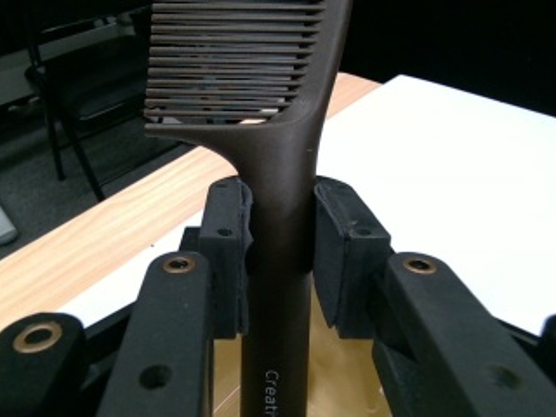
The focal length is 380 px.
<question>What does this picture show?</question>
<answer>A black gripper holds a dark comb upright by its handle, with a white surface, a wood-coloured tabletop and a dark chair behind it.</answer>
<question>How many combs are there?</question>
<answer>There is one comb.</answer>
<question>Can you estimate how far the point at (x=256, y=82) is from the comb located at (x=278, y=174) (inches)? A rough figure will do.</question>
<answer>1 inch</answer>
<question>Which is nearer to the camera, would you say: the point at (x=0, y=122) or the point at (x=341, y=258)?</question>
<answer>the point at (x=341, y=258)</answer>
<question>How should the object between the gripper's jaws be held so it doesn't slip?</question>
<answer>Grip it firmly around the smooth handle, keeping the jaws clear of the thin teeth.</answer>
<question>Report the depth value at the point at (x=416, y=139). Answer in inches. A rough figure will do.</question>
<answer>16 inches</answer>
